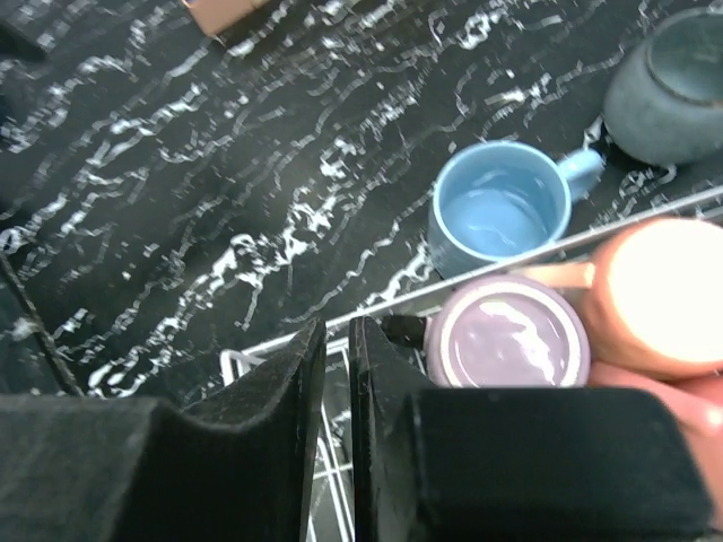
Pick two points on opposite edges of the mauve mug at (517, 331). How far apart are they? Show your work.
Actual size: about 8.0 cm
Opposite edges: (426, 331), (583, 331)
Apparent size = 583 - 426 = 157 px
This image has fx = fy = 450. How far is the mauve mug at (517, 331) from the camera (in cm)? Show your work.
Depth = focal length * actual size / apparent size = 450 * 8.0 / 157 = 22.9 cm
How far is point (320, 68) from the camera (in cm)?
46.6
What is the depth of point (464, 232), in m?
0.382
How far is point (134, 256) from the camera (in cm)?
44.2
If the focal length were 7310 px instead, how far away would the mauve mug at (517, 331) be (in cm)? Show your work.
Depth = focal length * actual size / apparent size = 7310 * 8.0 / 157 = 372.5 cm
